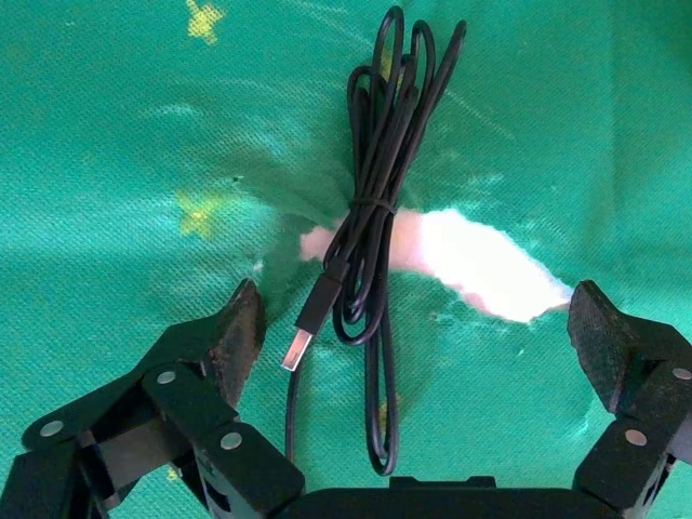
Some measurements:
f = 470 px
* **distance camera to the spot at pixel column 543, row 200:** 19.0 centimetres.
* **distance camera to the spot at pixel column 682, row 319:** 19.8 centimetres.
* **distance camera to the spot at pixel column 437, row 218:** 18.5 centimetres.
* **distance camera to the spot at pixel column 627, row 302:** 19.6 centimetres.
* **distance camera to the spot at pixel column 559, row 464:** 18.6 centimetres.
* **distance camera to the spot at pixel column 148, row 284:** 16.4 centimetres.
